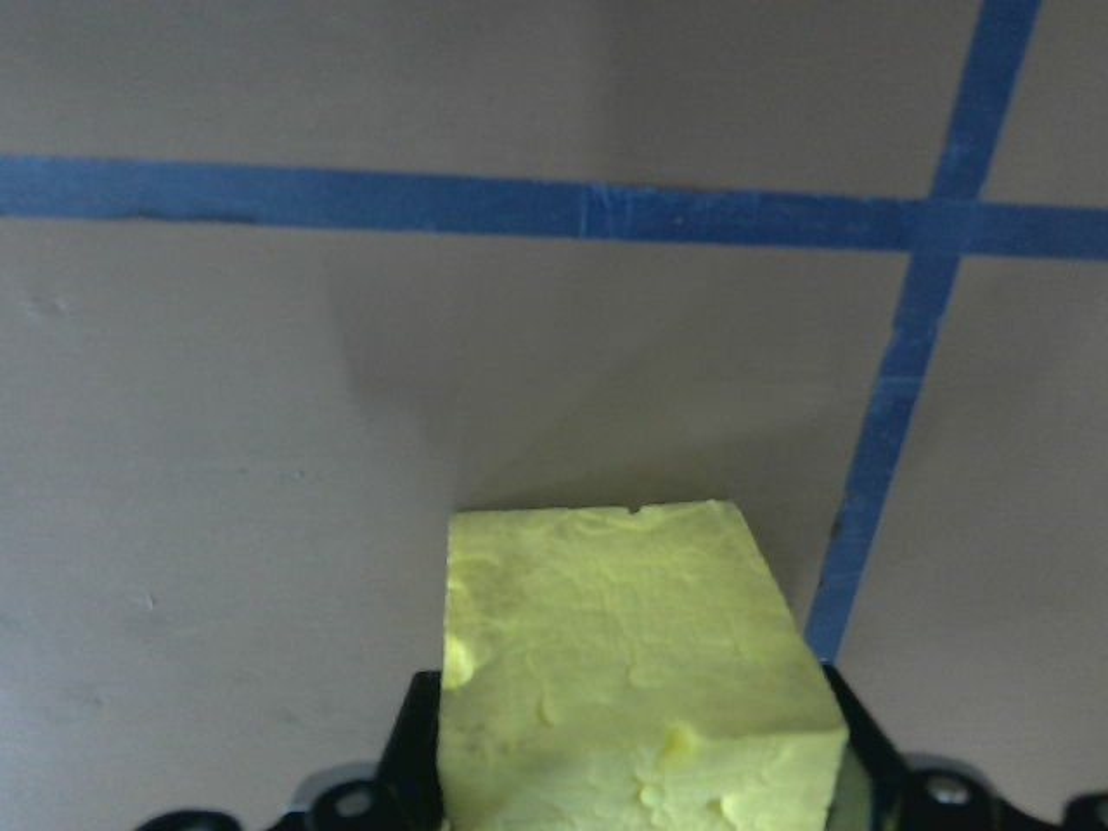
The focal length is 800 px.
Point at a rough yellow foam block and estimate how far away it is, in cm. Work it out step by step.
Position in the image: (632, 682)
Endpoints: (445, 666), (816, 666)
Span in the image = 816 - 445 = 371 px
Actual span ≈ 5.8 cm
Distance = focal length · actual span / span in the image = 800 · 5.8 / 371 = 12.5 cm
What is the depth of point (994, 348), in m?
0.16
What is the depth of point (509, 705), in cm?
11.9
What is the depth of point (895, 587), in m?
0.19
